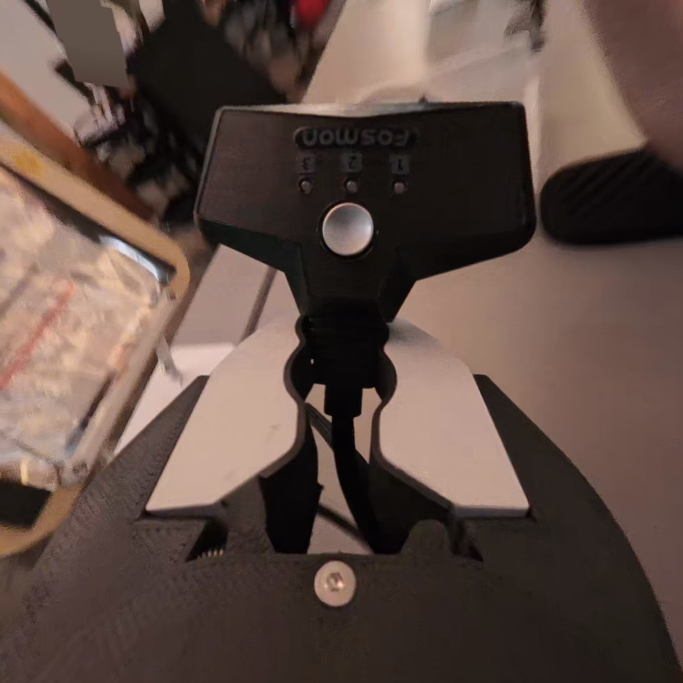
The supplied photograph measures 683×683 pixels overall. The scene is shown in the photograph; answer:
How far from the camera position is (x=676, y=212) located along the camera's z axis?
0.333m

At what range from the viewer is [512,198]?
0.302ft

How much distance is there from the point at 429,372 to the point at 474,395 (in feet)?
0.041

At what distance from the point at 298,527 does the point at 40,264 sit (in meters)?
0.358

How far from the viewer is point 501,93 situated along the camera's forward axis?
1.912 ft

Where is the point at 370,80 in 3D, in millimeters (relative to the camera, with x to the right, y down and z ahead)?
(74, -648, 872)

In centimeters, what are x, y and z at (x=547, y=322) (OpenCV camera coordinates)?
(20.8, -2.0, 35.3)

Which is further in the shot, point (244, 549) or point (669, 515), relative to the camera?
point (669, 515)

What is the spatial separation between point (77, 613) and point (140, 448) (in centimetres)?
2.9

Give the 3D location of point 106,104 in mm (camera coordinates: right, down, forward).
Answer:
(-1381, -1401, 2105)

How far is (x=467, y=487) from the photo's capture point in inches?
2.61

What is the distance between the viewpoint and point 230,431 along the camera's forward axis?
78mm

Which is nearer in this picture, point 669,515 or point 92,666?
point 92,666

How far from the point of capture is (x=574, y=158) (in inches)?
17.39

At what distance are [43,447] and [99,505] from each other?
34.5cm

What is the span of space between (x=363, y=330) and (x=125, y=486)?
0.071 m

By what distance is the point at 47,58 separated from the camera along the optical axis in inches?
150.48

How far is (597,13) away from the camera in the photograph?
0.271 metres

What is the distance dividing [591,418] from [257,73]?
1.307m

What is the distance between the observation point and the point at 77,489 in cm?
33.2
